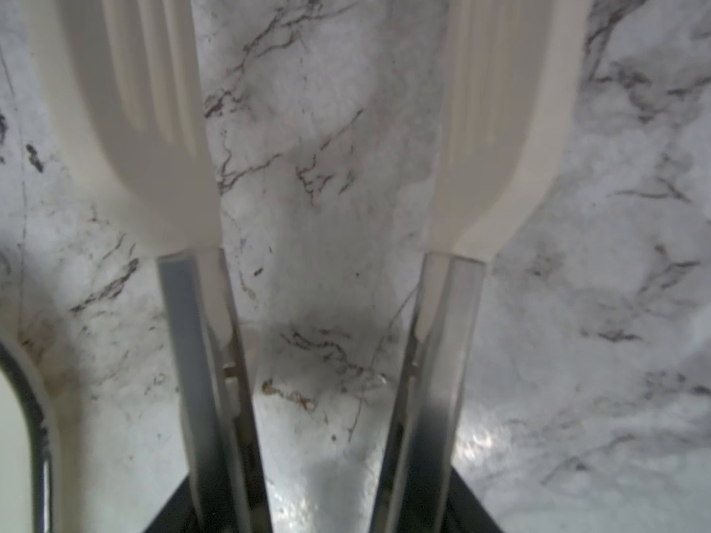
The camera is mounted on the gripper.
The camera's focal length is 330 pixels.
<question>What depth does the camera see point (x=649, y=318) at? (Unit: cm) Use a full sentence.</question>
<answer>The camera sees point (x=649, y=318) at a depth of 10.5 centimetres.</answer>
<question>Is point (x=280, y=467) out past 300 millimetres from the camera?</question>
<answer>no</answer>
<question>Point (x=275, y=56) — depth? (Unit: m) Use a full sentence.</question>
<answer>In camera coordinates, point (x=275, y=56) has a depth of 0.095 metres.</answer>
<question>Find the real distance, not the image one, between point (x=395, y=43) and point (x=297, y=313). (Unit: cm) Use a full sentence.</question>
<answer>A straight line from point (x=395, y=43) to point (x=297, y=313) would be 8.1 centimetres long.</answer>
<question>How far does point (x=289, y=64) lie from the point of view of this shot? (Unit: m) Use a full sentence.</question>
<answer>Point (x=289, y=64) appears at a camera distance of 0.095 metres.</answer>
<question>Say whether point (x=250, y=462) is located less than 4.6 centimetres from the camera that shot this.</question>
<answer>no</answer>
